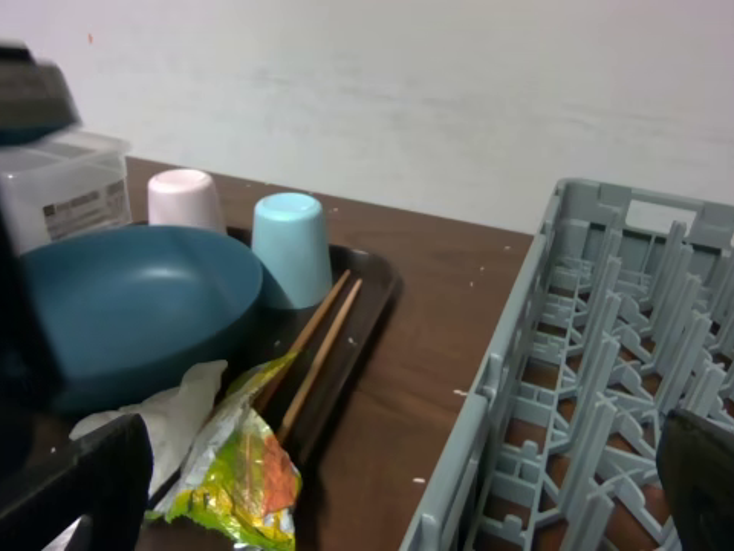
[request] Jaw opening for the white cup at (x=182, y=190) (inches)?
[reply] Around 2.3in.
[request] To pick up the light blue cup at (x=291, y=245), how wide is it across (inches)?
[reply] Around 2.3in.
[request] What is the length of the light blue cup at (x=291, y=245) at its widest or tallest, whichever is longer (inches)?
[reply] Around 3.9in.
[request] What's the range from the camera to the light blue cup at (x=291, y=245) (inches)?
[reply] Around 16.0in.
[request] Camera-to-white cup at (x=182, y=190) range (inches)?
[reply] Around 17.3in.
